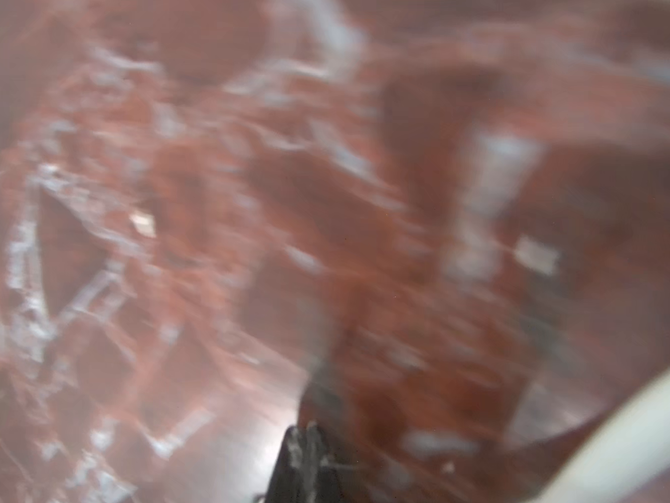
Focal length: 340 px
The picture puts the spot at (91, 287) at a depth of 107 millimeters.
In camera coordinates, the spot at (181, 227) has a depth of 94 millimeters.
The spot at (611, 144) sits 68 millimeters from the camera.
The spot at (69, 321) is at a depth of 113 millimeters.
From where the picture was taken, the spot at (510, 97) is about 70 millimeters away.
